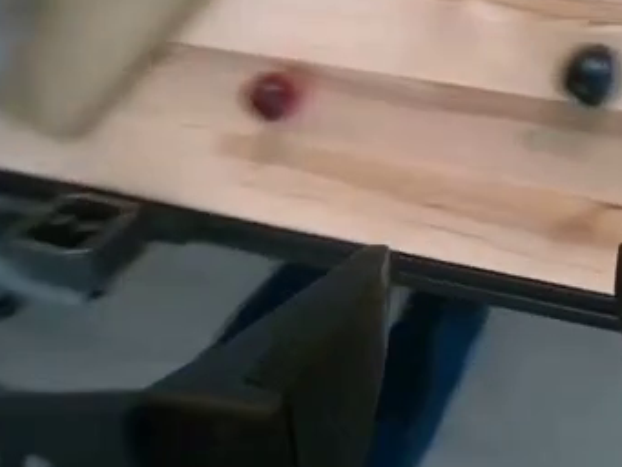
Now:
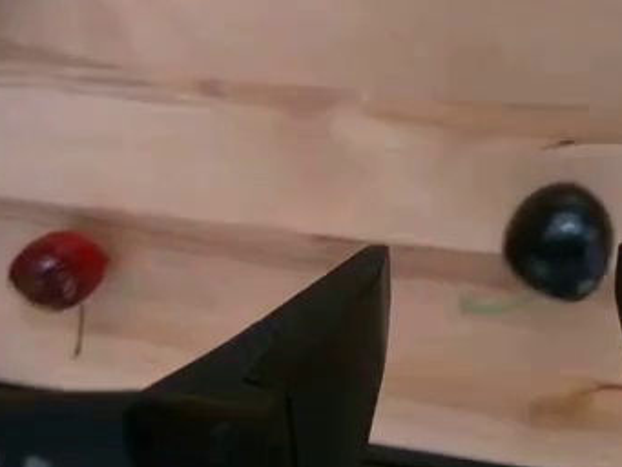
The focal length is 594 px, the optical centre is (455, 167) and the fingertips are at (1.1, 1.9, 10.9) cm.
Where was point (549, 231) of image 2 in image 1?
[585, 68]
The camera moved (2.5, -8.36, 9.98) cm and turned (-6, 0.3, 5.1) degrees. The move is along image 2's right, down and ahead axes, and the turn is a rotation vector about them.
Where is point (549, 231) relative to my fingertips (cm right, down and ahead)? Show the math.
In image 1: (585, 68)
Lens distortion: small
With the camera's turn undone = (585, 68) rotated by (6, -0.3, -5.1) degrees = (573, -9)
Shift in y = -9 - 231 = -240 px
Pixels from centre = -9 - 167 = -176 px
Depth = (focal length * move down - pixels from centre * move ahead) / shift = (594 * (-8.36) - (-176) * 9.98) / (-240) = (-4965.84 - (-1756.48)) / (-240) = -3209.36 / (-240) = 13.4 cm
Right of the camera = (x - centre x) * depth / focal length = (549 - 455) * 13.4 / 594 = 2.1 cm
Down from the camera = (y - centre y) * depth / focal length = (231 - 167) * 13.4 / 594 = 1.4 cm
From the fingertips = (right, down, depth) - fingertips = (2.1, 1.4, 13.4) - (1.1, 1.9, 10.9) = (1.0, -0.5, 2.5) cm
Between the fingers? no
